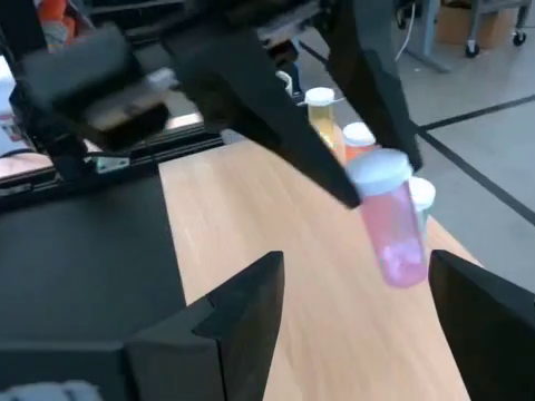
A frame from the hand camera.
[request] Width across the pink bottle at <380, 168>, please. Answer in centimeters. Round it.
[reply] 2 centimeters or so.
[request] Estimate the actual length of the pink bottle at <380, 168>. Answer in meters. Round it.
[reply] Approximately 0.06 meters.
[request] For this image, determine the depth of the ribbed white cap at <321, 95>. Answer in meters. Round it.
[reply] Approximately 0.34 meters.
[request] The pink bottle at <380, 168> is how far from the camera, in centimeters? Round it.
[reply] About 15 centimeters.
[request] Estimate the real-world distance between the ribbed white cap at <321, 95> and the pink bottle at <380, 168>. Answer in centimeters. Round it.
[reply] Straight line: 21 centimeters.
